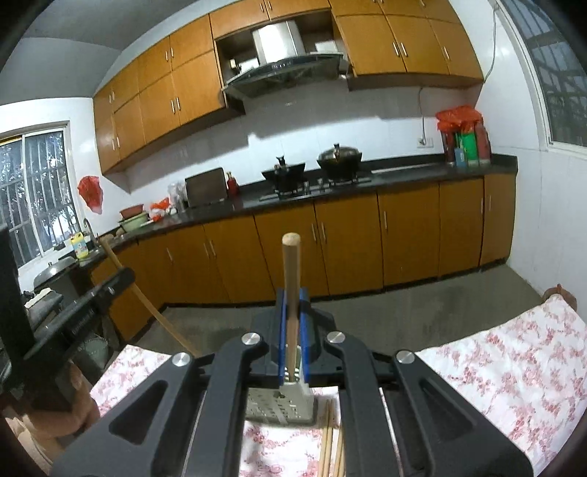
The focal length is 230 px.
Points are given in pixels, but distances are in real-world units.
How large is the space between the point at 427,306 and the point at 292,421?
1.267 meters

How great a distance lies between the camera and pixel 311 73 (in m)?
1.297

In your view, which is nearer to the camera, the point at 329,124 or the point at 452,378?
the point at 452,378

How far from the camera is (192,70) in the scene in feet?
4.039

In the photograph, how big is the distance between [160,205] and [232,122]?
3.545ft

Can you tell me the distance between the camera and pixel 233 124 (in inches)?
67.78

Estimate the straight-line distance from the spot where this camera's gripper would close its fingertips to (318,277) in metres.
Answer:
1.370

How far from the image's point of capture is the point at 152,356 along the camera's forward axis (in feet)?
1.451

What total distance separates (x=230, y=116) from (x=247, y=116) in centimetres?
15.3

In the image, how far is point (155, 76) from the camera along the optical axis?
1264mm

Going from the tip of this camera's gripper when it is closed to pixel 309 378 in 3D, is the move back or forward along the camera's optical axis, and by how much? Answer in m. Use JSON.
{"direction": "back", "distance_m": 0.061}

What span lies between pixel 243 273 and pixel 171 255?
24.30 inches

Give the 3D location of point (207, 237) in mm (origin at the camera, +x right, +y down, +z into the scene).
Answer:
(-585, -16, 1481)

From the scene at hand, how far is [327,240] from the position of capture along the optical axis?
1.359 metres

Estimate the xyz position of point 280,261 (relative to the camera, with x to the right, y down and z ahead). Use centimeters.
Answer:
(-7.5, 14.4, 146.4)

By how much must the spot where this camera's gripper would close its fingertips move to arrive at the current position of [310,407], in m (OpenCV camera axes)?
(0.026, 0.201, 0.123)

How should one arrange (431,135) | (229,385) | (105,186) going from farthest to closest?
(105,186) → (431,135) → (229,385)

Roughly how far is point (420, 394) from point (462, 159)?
1.837 m

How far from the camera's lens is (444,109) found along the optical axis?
135.5 centimetres

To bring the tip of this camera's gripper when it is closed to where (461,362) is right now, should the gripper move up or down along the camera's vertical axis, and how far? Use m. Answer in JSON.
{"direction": "down", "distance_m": 0.183}

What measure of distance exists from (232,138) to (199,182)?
1.638 ft

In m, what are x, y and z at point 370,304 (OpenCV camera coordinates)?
(0.517, 0.430, 1.385)

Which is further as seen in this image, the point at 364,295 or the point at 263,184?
the point at 263,184

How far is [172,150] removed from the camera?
187.7 cm

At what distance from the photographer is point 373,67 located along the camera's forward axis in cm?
109.1

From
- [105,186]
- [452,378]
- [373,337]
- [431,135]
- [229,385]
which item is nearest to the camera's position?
[229,385]
